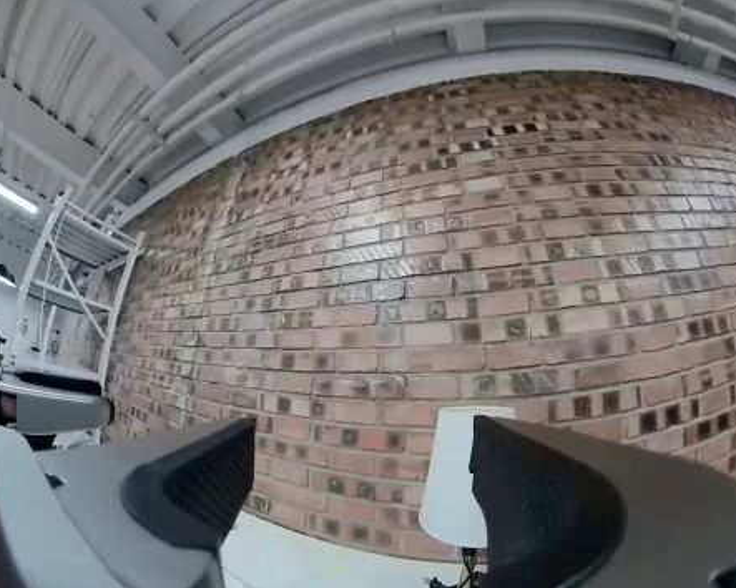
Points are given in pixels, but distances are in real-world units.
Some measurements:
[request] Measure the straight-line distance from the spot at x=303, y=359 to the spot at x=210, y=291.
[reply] Roughly 21.7 inches.
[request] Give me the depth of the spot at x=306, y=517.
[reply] Roughly 20.2 inches.
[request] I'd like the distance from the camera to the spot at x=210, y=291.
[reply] Roughly 35.9 inches.
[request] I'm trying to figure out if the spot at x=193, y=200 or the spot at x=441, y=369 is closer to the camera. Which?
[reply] The spot at x=441, y=369.
